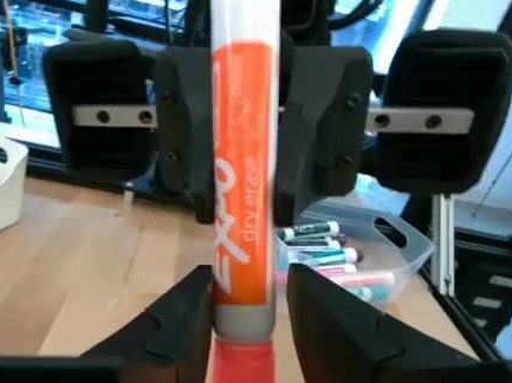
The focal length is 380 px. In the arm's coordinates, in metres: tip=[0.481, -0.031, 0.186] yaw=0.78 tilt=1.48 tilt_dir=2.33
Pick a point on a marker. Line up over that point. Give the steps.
Marker: at (245, 37)
Where the gripper would land: (251, 283)
Gap right in the picture ≈ -0.017 m
Gap up in the picture ≈ 0.010 m
Picture right, in the arm's axes = (cos(yaw), sin(yaw)) = (cos(0.78), sin(0.78)) = (0.711, 0.703)
Picture up, in the arm's axes = (-sin(yaw), cos(yaw)) = (-0.703, 0.711)
Move = gap right × picture right + gap up × picture up = -0.017 × (0.711, 0.703) + 0.010 × (-0.703, 0.711) = (-0.019, -0.005) m
Goal = tip + move = (0.481, -0.031) + (-0.019, -0.005) = (0.462, -0.036) m
Length of the move = √((-0.019)² + (-0.005)²) = 0.01965 m
Lined up already (within 0.02 m)? 0.01965 < 0.02, so yes
